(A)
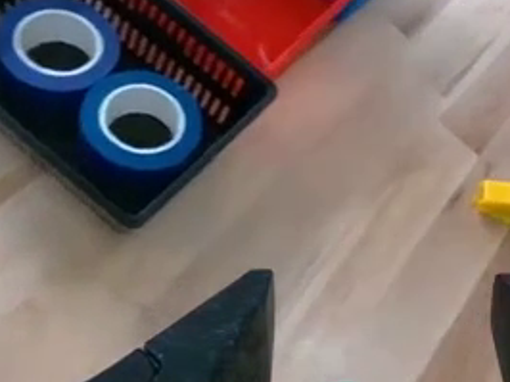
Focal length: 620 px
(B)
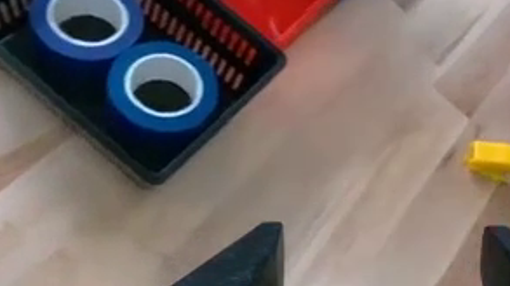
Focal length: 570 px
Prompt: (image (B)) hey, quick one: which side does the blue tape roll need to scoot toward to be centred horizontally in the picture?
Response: right

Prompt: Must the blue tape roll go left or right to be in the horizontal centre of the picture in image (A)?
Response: right

